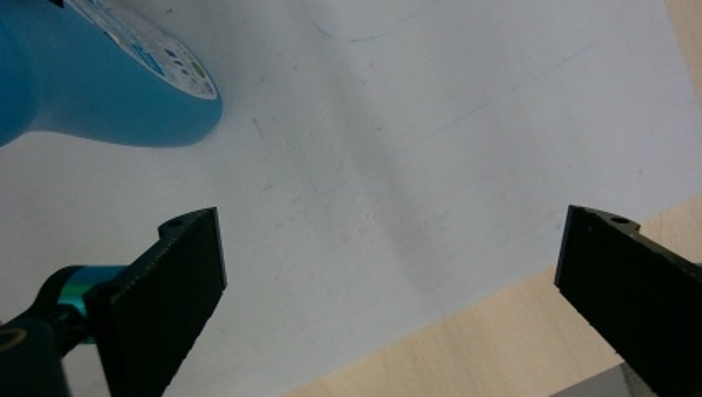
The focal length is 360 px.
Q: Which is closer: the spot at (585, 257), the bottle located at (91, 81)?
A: the spot at (585, 257)
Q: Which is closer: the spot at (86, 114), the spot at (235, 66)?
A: the spot at (86, 114)
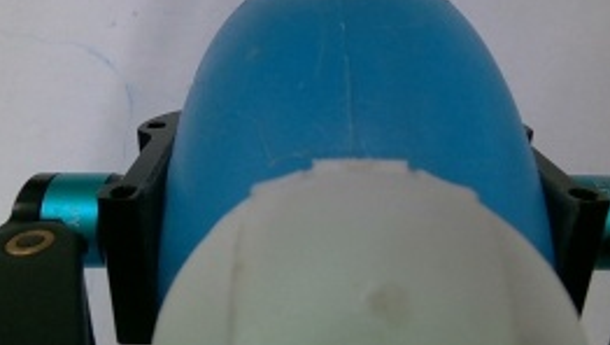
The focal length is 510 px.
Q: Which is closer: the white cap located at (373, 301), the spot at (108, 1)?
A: the white cap located at (373, 301)
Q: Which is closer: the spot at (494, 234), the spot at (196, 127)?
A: the spot at (494, 234)
